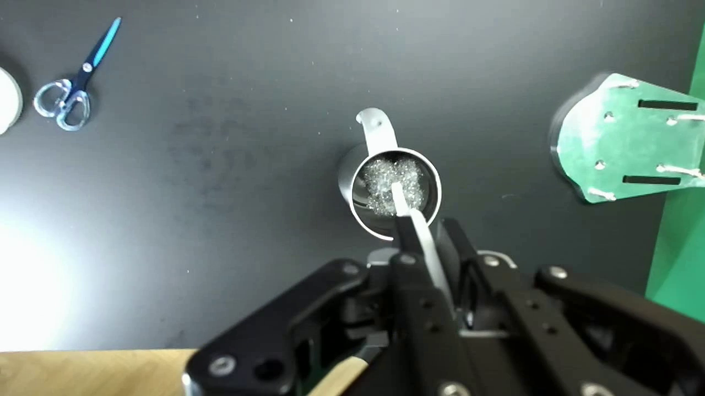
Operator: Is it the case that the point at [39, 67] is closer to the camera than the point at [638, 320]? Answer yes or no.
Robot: No.
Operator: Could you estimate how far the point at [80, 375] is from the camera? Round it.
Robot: 57 inches.
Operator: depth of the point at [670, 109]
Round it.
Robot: 24 inches.
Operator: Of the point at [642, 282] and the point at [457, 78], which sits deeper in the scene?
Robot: The point at [642, 282].
